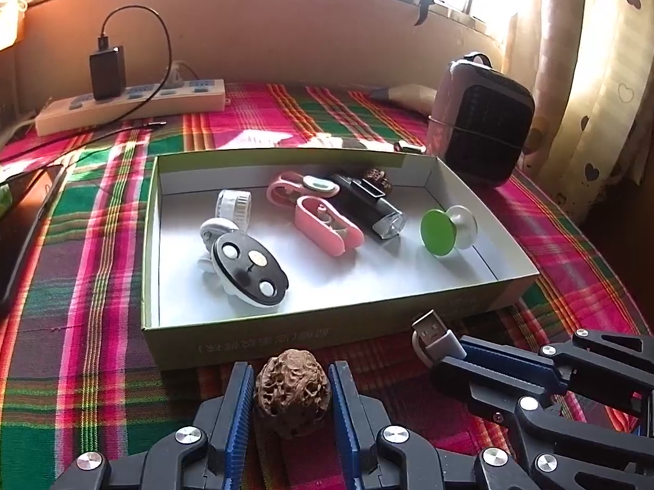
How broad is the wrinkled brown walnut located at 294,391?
Something like 2.6 cm.
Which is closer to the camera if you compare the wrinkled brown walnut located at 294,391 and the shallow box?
The wrinkled brown walnut is closer to the camera.
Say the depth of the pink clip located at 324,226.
Estimated at 20.1 cm.
